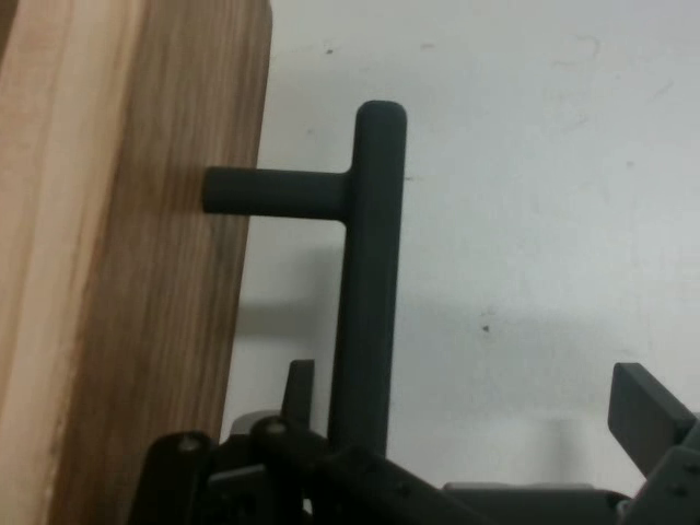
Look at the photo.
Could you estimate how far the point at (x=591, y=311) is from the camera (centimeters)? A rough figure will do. 24
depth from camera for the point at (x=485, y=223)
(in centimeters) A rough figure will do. 25
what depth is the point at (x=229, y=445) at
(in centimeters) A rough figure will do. 13
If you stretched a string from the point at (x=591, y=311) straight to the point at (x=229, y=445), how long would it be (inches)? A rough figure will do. 6
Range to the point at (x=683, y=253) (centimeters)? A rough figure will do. 24
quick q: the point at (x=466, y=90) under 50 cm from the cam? yes
